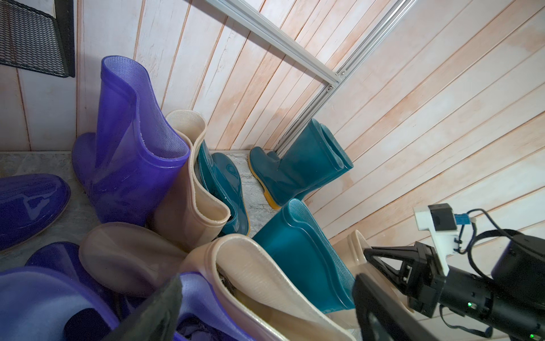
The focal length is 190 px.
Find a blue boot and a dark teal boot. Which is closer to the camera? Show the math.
Blue boot: pixel (292, 238), depth ≈ 29.0 cm
Dark teal boot: pixel (315, 161), depth ≈ 53.6 cm
Compare the depths: 29.0 < 53.6
Closer to the camera: blue boot
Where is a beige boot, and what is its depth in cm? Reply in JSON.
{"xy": [192, 216], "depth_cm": 20.8}
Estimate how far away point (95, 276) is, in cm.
26.1
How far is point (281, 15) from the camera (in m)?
0.434
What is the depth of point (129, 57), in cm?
34.5
